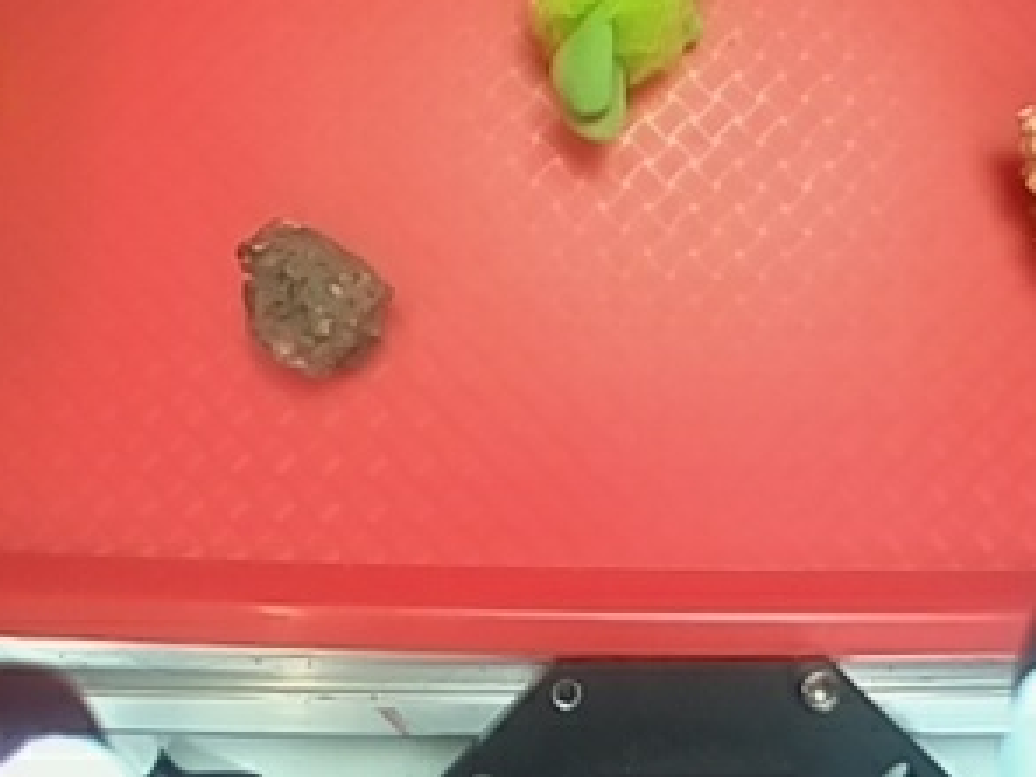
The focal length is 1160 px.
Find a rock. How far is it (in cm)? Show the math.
Location: (313, 299)
Opposite edges: (240, 258), (374, 348)
Span in pixels = √((374 − 240)² + (348 − 258)²) = 161 px
Physical span ≈ 3.8 cm
Depth = focal length × physical span ÷ span in pixels = 1160 × 3.8 ÷ 161 = 27.4 cm
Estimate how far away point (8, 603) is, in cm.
27.9
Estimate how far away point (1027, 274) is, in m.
0.302
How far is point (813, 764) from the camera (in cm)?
26.5
